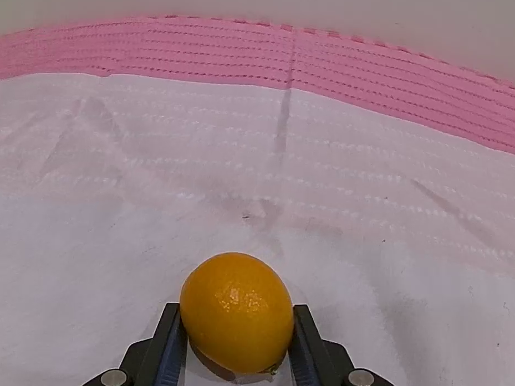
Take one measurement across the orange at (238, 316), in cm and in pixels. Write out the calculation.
Physical span ≈ 3.6 cm
Opposite edges: (182, 324), (293, 309)
Span in pixels = √((293 - 182)² + (324 - 309)²) = 112 px
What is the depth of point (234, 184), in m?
0.170
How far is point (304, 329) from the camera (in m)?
0.101
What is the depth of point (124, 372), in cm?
7.9
